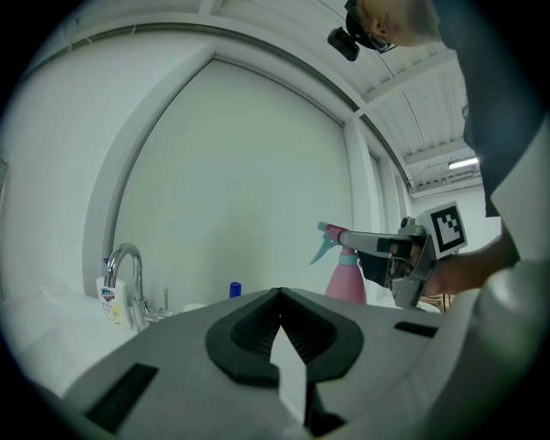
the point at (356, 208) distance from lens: 42.1 in
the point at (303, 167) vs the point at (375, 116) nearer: The point at (303, 167)
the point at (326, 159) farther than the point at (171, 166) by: 20.8 in
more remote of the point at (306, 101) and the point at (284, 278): The point at (306, 101)
